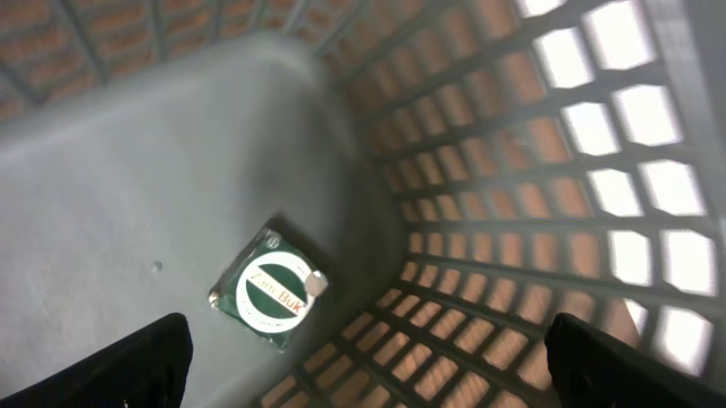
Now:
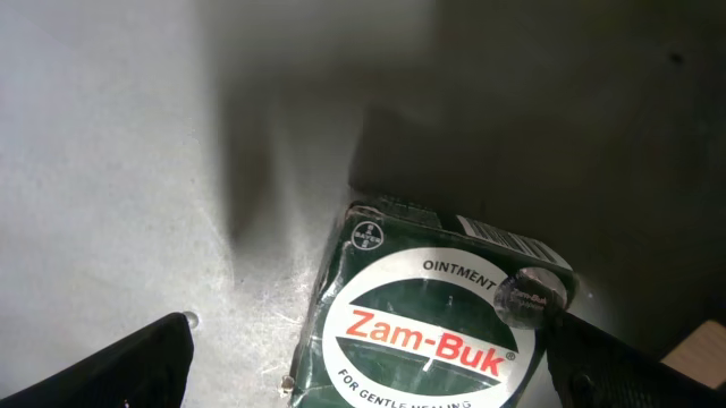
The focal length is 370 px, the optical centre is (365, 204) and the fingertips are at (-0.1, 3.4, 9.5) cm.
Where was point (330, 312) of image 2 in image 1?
[247, 267]
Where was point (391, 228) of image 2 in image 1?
[282, 242]
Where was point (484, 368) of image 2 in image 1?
[293, 309]
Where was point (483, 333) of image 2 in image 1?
[297, 294]
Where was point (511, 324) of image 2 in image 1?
[308, 293]
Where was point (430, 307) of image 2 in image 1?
[283, 278]
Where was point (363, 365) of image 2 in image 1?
[250, 295]
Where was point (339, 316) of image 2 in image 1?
[250, 270]
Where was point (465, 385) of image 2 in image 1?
[284, 315]
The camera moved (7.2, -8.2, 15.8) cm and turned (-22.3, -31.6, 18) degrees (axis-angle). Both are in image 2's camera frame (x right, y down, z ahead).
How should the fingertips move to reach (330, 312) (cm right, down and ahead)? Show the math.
Match in image 1: (247, 267)
Lens distortion: small
With the camera's turn undone = (247, 267) rotated by (22.3, 31.6, -18) degrees = (458, 120)
Disparity in y = 120 - 312 = -192 px
Pixels from centre = 120 - 204 = -84 px
Depth = (focal length × move down - pixels from centre × move ahead) / disparity = (370 × (-8.2) - (-84) × 15.8) / (-192) = (-3034 - (-1327.2)) / (-192) = -1706.8 / (-192) = 8.9 cm
Right of the camera = (x - centre x) × depth / focal length = (330 - 365) × 8.9 / 370 = -0.8 cm
Down from the camera = (y - centre y) × depth / focal length = (312 - 204) × 8.9 / 370 = 2.6 cm
Offset = (right, down, depth) - fingertips = (-0.8, 2.6, 8.9) - (-0.1, 3.4, 9.5) = (-0.7, -0.8, -0.6) cm
Between the fingers? yes
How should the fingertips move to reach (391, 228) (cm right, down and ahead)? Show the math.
Match in image 1: (282, 242)
Lens distortion: small
With the camera's turn undone = (282, 242) rotated by (22.3, 31.6, -18) degrees = (484, 83)
Disparity in y = 83 - 228 = -145 px
Pixels from centre = 83 - 204 = -121 px
Depth = (focal length × move down - pixels from centre × move ahead) / disparity = (370 × (-8.2) - (-121) × 15.8) / (-145) = (-3034 - (-1911.8)) / (-145) = -1122.2 / (-145) = 7.7 cm
Right of the camera = (x - centre x) × depth / focal length = (391 - 365) × 7.7 / 370 = 0.5 cm
Down from the camera = (y - centre y) × depth / focal length = (228 - 204) × 7.7 / 370 = 0.5 cm
Offset = (right, down, depth) - fingertips = (0.5, 0.5, 7.7) - (-0.1, 3.4, 9.5) = (0.6, -2.9, -1.8) cm
Between the fingers? no
